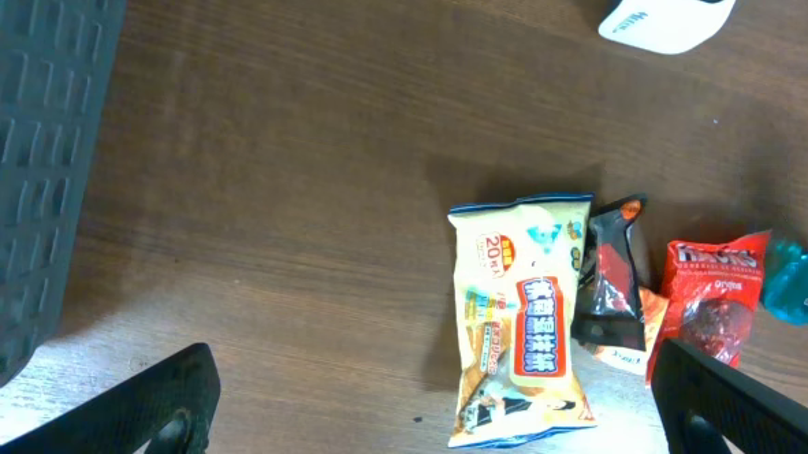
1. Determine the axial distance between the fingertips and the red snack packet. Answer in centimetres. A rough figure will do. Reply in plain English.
26 cm.
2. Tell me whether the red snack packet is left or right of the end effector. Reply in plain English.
I'd say right.
